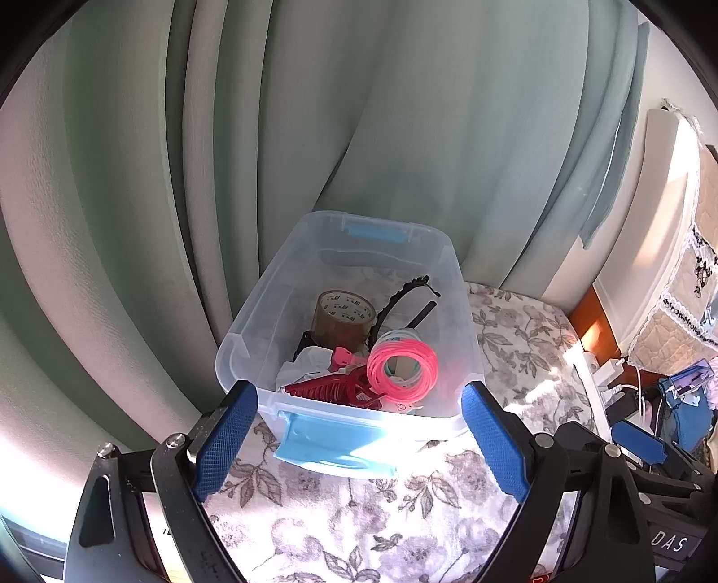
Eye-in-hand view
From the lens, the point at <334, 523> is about 23.1 cm away.
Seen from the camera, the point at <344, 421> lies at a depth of 17.6 cm.
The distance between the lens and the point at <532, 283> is 52.4 cm.
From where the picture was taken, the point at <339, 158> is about 40.1 cm away.
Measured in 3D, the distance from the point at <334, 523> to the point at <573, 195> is 59.8 cm.
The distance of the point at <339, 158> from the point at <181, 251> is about 29.1 cm.
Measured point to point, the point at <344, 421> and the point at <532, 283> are 54.7 cm apart.
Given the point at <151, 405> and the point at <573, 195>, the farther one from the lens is the point at <573, 195>.
